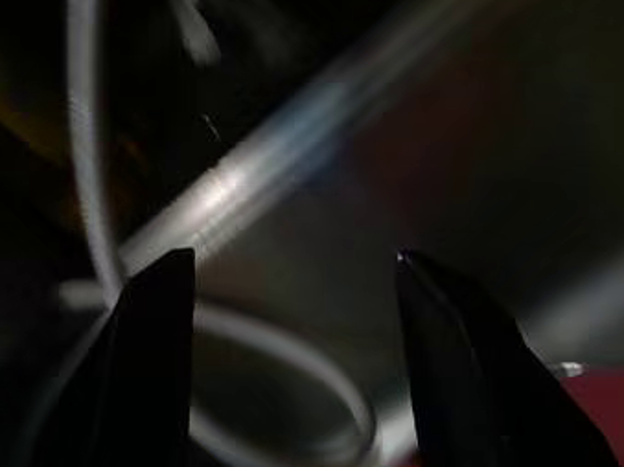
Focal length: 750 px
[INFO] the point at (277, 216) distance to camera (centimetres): 37.7
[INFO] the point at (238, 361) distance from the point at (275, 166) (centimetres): 11.4
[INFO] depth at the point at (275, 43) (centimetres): 39.9
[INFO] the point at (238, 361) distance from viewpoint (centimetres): 41.1
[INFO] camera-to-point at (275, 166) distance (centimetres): 36.9
